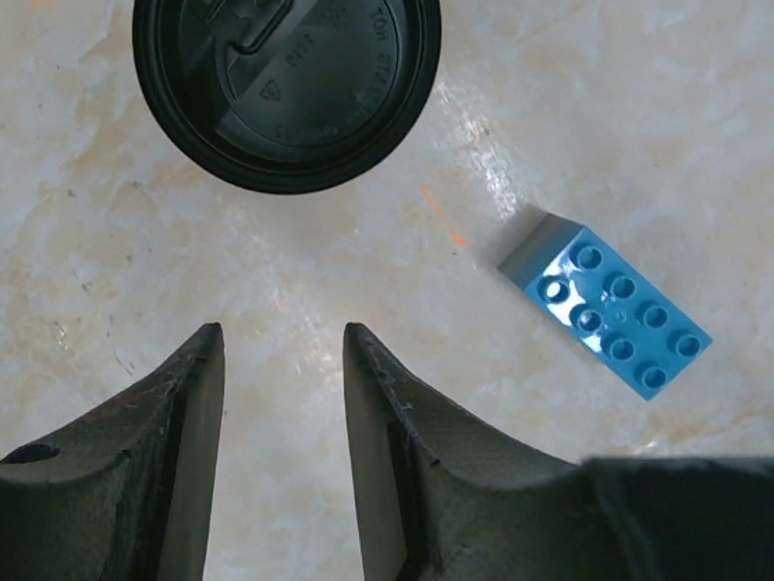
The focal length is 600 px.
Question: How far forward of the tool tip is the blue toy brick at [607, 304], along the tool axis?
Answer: 1.7 inches

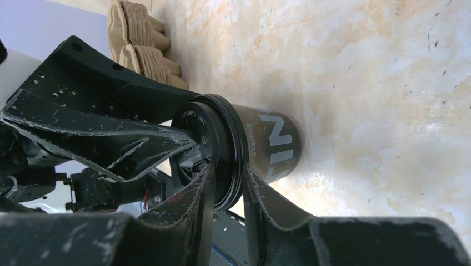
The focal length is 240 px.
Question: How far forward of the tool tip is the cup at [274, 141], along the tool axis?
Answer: 1.4 inches

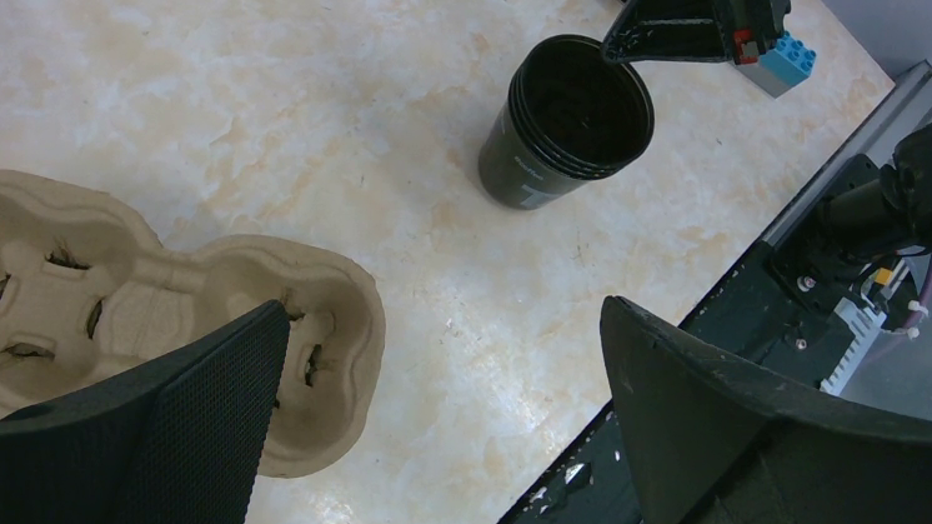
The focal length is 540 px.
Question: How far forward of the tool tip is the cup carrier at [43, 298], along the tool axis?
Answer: 2.7 inches

